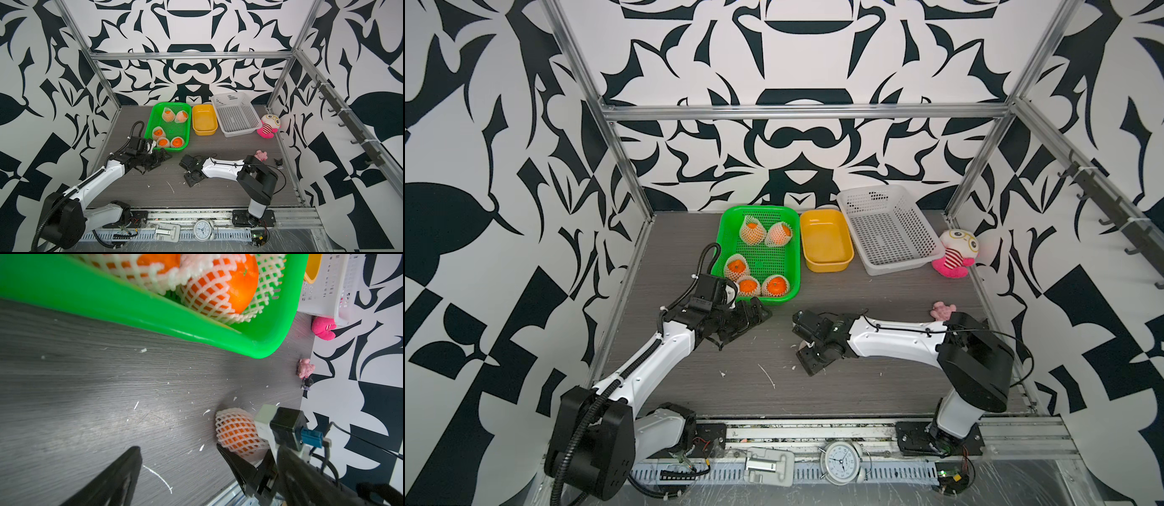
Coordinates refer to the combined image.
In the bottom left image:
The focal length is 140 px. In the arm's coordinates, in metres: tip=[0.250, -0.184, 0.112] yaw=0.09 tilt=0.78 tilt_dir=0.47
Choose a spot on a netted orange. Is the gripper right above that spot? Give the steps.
Netted orange: pixel (236, 430)
Going straight down, the gripper lands at: (149, 408)
Error right in the image ~ 0.117 m
Error up in the image ~ -0.058 m
Image right, in the arm's axes = (cos(yaw), sin(yaw)) = (cos(0.09), sin(0.09)) = (0.996, 0.090)
Image up, in the arm's axes = (-sin(yaw), cos(yaw)) = (-0.090, 0.996)
Move = error right * image right + error up * image up = 0.117 * (0.996, 0.090) + (-0.058) * (-0.090, 0.996) = (0.122, -0.047) m
Goal = tip + move = (0.250, -0.184) + (0.122, -0.047) = (0.372, -0.231) m
Distance to move = sqrt(0.122**2 + (-0.047)**2) = 0.131 m
Lined up (within 0.02 m)? 0.131 >= 0.02, so no
